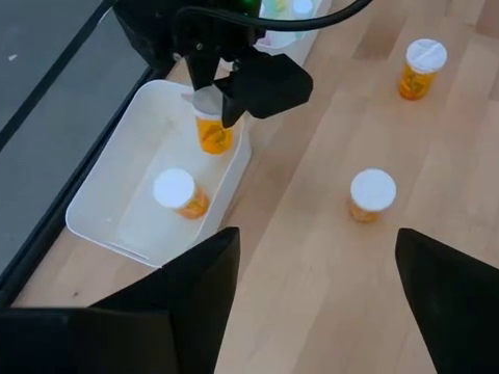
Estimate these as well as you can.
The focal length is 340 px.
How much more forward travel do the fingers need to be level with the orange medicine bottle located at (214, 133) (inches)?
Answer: 11.0 in
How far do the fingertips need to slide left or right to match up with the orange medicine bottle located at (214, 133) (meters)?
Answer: left: 0.092 m
